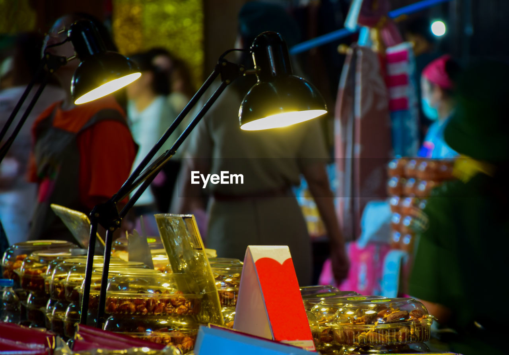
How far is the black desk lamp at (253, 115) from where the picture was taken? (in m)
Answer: 1.69
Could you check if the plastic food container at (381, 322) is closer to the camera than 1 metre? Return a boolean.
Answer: False
